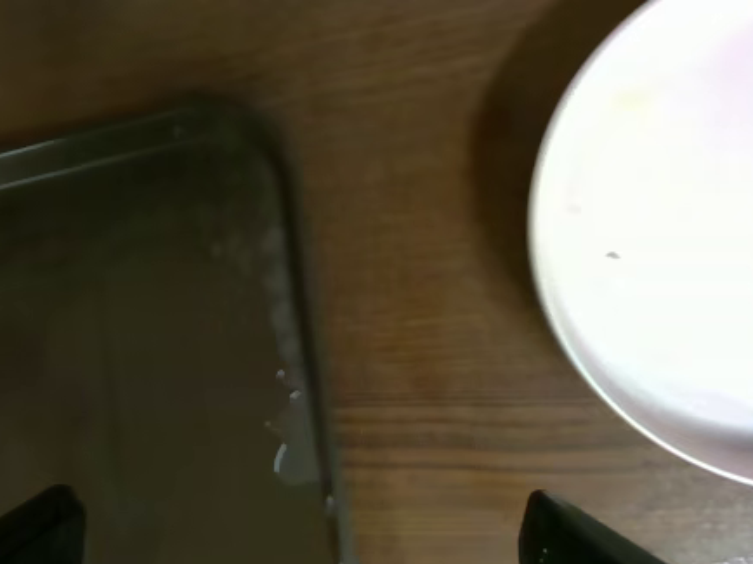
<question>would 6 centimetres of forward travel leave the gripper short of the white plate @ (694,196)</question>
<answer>yes</answer>
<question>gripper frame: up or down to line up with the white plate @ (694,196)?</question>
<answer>up</answer>
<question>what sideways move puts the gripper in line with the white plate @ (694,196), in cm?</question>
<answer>15.3 right</answer>
